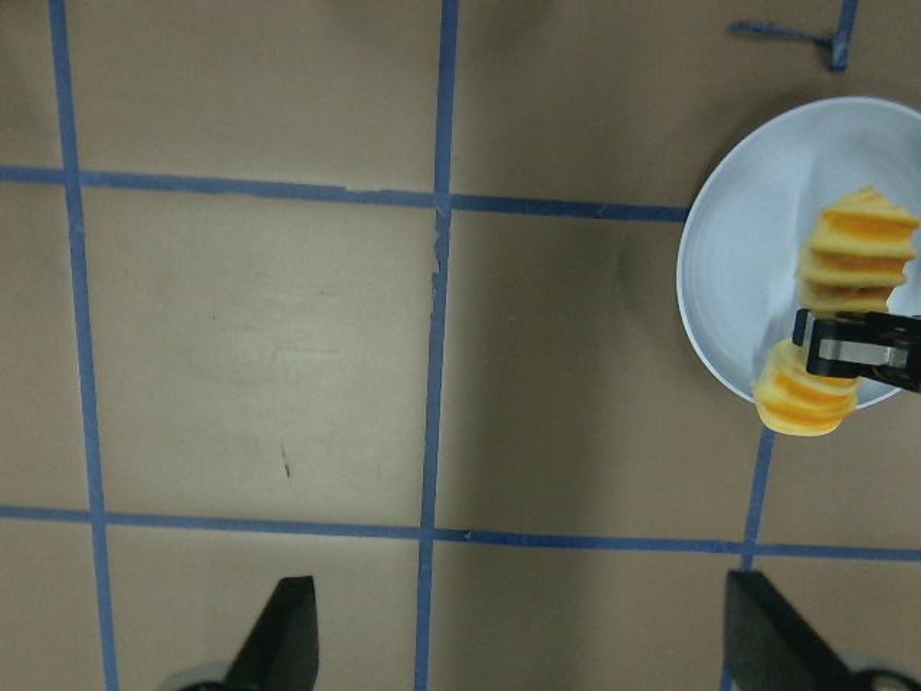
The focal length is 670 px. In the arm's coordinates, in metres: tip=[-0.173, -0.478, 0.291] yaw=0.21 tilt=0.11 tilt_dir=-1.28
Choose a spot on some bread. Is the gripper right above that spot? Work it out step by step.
Bread: at (848, 303)
Going straight down, the gripper lands at: (480, 335)
Error right in the picture ≈ 0.208 m
Error up in the picture ≈ 0.027 m
Picture right, in the arm's axes = (cos(yaw), sin(yaw)) = (cos(0.21), sin(0.21)) = (0.978, 0.208)
Picture up, in the arm's axes = (-sin(yaw), cos(yaw)) = (-0.208, 0.978)
Move = error right * picture right + error up * picture up = 0.208 * (0.978, 0.208) + 0.027 * (-0.208, 0.978) = (0.198, 0.070) m
New position = tip + move = (-0.173, -0.478) + (0.198, 0.070) = (0.025, -0.408) m
Distance to move = sqrt(0.198^2 + 0.070^2) = 0.210 m
Lined up (within 0.02 m)? 0.210 >= 0.02, so no
